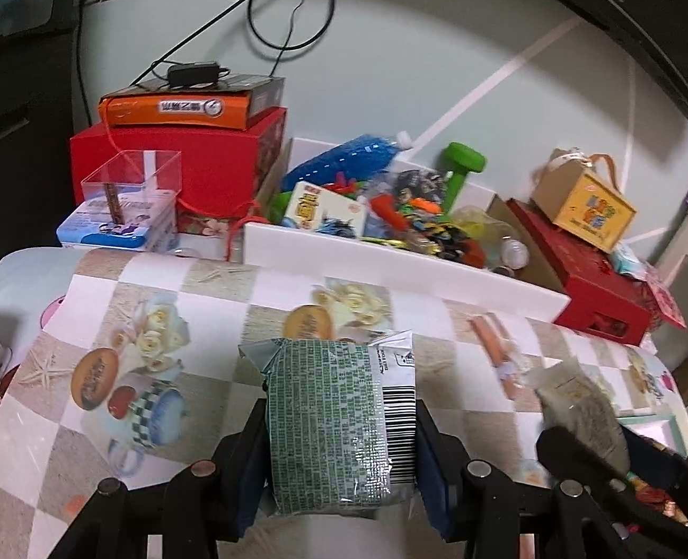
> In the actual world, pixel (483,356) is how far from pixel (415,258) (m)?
0.117 metres.
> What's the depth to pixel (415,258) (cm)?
32.4 centimetres.
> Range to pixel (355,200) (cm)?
48.4 centimetres.
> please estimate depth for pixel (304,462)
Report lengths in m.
0.085 metres.
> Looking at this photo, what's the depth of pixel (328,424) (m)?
0.093 metres.
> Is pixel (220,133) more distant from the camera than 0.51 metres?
No.
